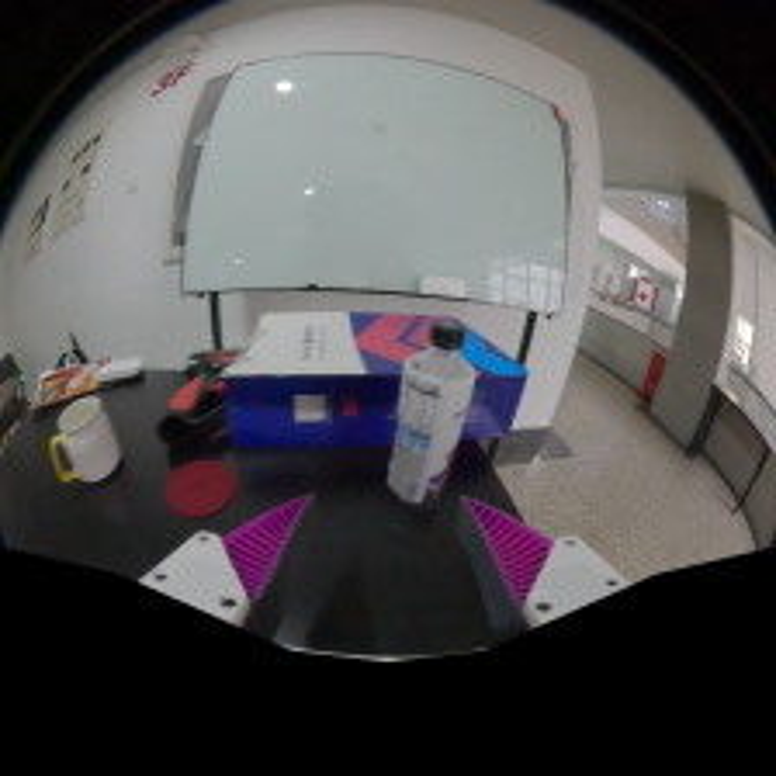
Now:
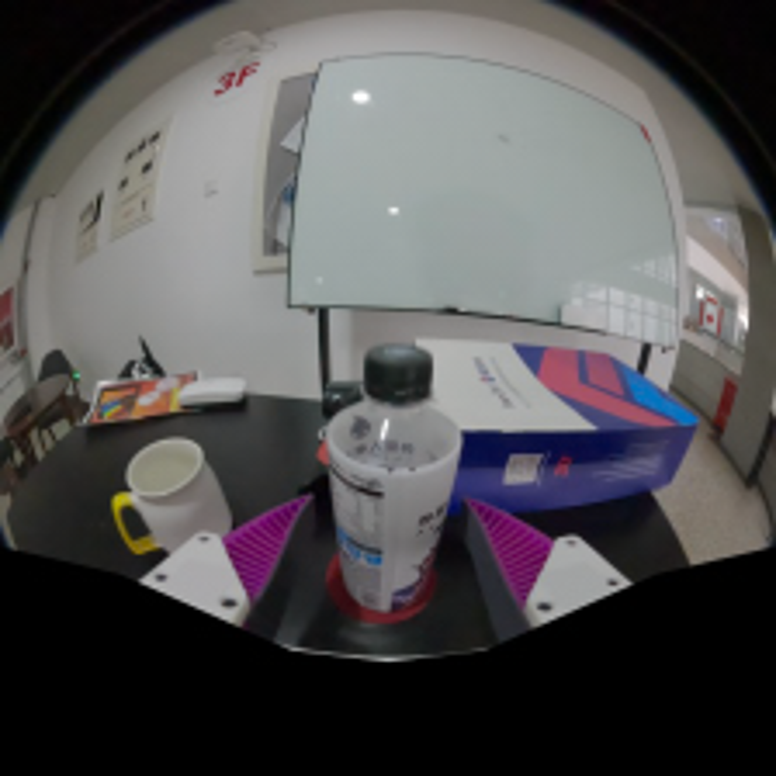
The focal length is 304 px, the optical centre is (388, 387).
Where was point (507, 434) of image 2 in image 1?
[281, 377]
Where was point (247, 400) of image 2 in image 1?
[144, 374]
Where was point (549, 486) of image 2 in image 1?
[339, 425]
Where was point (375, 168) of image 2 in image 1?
[257, 165]
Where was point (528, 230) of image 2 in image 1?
[390, 210]
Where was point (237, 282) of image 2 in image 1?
[149, 272]
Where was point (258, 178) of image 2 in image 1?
[171, 175]
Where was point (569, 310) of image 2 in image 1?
[431, 279]
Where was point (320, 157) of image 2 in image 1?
[214, 159]
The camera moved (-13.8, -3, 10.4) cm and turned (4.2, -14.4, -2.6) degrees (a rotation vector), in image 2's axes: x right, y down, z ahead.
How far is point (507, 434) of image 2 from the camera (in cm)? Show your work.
Same point in image 1: (281, 377)
Lens distortion: too large to triangulate
Estimated depth ~ 25.5 cm
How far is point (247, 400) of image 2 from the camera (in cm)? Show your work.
Same point in image 1: (144, 374)
Lens distortion: too large to triangulate
Estimated depth ~ 49.7 cm
